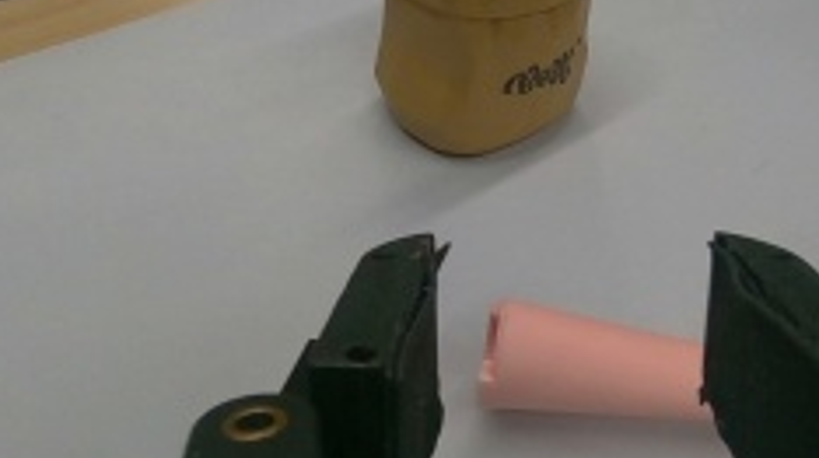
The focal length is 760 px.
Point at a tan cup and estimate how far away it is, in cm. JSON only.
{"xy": [484, 50], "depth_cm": 26.6}
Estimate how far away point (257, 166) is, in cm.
29.0
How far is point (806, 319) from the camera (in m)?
0.079
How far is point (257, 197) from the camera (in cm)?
27.8
